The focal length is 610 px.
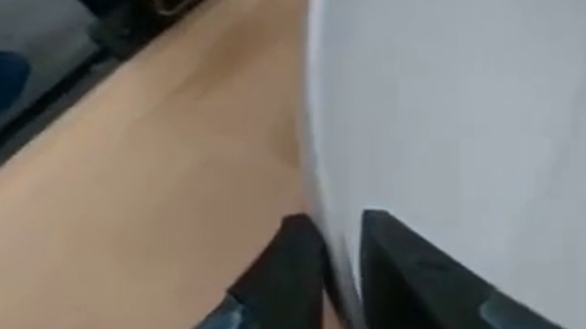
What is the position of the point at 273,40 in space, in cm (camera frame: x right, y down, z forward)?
(-0.9, -5.2, 25.6)

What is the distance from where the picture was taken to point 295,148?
234 millimetres

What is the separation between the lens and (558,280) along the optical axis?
15.4 centimetres

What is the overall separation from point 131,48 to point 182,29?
0.076 feet

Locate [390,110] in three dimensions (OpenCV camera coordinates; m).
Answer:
(0.021, -0.012, 0.136)

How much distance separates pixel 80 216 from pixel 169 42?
8.3cm

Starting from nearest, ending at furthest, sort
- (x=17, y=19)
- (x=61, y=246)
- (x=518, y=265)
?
1. (x=518, y=265)
2. (x=61, y=246)
3. (x=17, y=19)

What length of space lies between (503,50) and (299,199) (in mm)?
89

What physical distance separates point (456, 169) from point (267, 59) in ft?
0.406

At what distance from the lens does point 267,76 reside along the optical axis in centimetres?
24.7

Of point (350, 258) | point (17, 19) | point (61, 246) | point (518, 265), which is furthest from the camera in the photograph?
point (17, 19)

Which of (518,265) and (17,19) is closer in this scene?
(518,265)

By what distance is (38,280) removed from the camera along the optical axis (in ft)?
0.660

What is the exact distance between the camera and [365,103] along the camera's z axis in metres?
0.131

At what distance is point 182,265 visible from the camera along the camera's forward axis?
0.206m

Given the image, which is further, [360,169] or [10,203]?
[10,203]

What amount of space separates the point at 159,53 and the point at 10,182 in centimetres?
7.7

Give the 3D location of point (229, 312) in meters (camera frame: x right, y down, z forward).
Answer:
(-0.007, 0.017, 0.072)

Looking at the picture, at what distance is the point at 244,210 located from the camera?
21.7 cm

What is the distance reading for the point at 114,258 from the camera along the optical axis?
0.206 m

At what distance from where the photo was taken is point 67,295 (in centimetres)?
19.9

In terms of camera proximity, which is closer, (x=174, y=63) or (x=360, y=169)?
(x=360, y=169)
